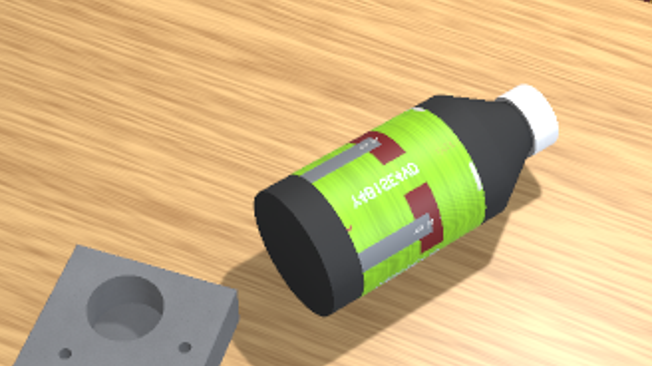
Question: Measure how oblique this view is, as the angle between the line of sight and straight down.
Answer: 37 degrees.

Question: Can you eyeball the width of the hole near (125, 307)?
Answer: 3.1 cm.

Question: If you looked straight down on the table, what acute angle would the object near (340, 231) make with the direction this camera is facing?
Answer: 54 degrees.

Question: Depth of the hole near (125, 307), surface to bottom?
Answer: 2.1 cm.

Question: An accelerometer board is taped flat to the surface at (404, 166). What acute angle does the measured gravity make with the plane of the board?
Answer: 78 degrees.

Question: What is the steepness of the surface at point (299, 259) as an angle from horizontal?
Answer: 90 degrees.

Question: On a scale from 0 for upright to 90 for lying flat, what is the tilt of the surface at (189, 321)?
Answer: 90 degrees.

